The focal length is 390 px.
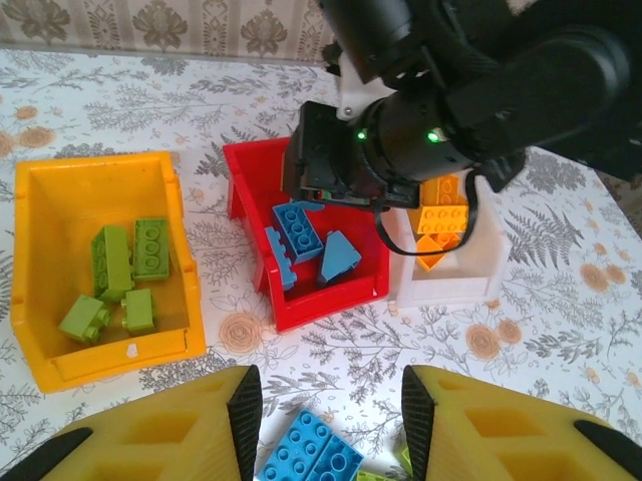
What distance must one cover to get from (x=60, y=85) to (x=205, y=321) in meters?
0.344

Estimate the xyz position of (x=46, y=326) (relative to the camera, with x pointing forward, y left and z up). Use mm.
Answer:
(286, 206, -63)

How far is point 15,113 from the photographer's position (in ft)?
1.402

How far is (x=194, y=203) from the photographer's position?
0.425 metres

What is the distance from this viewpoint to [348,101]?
0.901 ft

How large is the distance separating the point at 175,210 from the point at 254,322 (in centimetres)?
12.8

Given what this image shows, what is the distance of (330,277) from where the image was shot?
38.3 cm

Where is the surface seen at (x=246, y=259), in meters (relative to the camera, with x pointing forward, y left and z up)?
(0.408, 0.081, -0.019)

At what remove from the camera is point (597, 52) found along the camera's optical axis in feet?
0.402

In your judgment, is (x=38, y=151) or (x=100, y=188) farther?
(x=38, y=151)

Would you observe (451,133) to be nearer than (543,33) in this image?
No

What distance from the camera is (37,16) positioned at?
482mm

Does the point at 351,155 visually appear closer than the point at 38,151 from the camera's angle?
Yes

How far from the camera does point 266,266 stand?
1.067 feet

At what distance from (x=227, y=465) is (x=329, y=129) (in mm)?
239

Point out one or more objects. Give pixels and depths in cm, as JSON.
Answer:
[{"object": "red bin", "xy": [331, 306], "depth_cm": 36.6}, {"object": "yellow bin", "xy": [30, 281], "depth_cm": 27.8}, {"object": "blue lego", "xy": [311, 455], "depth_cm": 31.3}, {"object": "white bin", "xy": [451, 286], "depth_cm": 40.3}]

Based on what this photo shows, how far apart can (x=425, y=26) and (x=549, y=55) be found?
6.3 cm

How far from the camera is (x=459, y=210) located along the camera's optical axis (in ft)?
1.337
